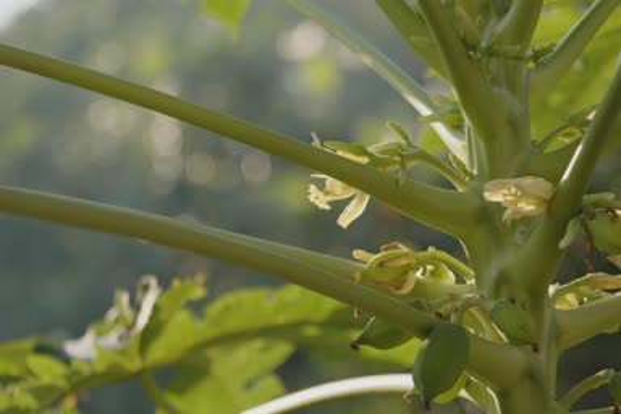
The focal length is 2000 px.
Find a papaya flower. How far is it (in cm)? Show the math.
Position in the image: (338, 188)
Endpoints: (314, 133), (346, 227)
Span in the image = √((346 − 314)² + (227 − 133)²) = 99 px
Physical span ≈ 6.8 cm
Depth = focal length × physical span / span in the image = 2000 × 6.8 / 99 = 137.4 cm
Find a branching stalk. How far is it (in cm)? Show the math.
Position in the image: (586, 387)
Endpoints: (560, 405), (613, 371)
Span in the image = √((613 − 560)² + (405 − 371)²) = 63 px
Physical span ≈ 4.1 cm
Depth = focal length × physical span / span in the image = 2000 × 4.1 / 63 = 130.2 cm
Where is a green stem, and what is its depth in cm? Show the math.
Position in the image: (437, 167)
Endpoints: (409, 152), (466, 185)
Span in the image = √((466 − 409)² + (185 − 152)²) = 66 px
Physical span ≈ 4.4 cm
Depth = focal length × physical span / span in the image = 2000 × 4.4 / 66 = 133.3 cm
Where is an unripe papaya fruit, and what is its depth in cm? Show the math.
Position in the image: (440, 361)
Endpoints: (422, 400), (456, 325)
Span in the image = √((456 − 422)² + (400 − 325)²) = 82 px
Physical span ≈ 4.9 cm
Depth = focal length × physical span / span in the image = 2000 × 4.9 / 82 = 119.5 cm
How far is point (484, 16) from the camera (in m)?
1.426
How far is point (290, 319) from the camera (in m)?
1.753
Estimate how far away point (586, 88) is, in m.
1.814
